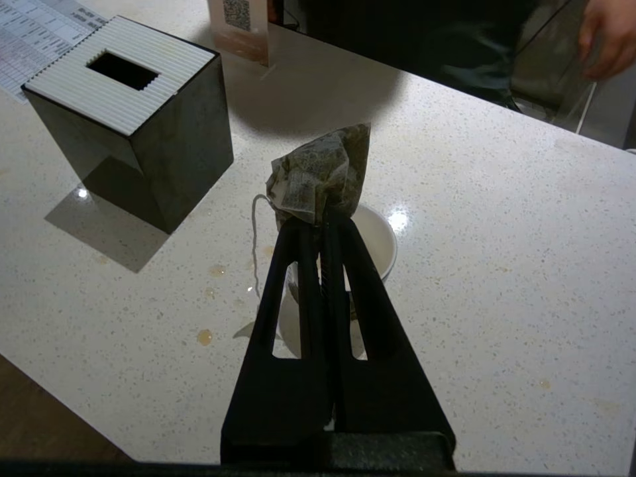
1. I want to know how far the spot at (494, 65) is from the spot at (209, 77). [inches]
The distance is about 18.8 inches.
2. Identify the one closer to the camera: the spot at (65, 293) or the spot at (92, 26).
It looks like the spot at (65, 293) is nearer.
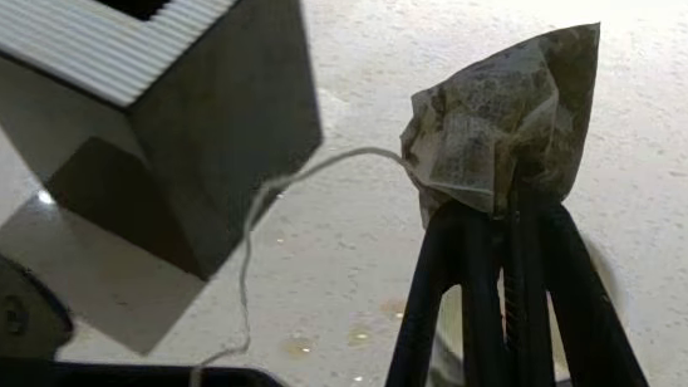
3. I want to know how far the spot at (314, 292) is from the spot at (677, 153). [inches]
The distance is about 9.9 inches.
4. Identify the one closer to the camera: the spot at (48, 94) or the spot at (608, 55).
It looks like the spot at (48, 94) is nearer.
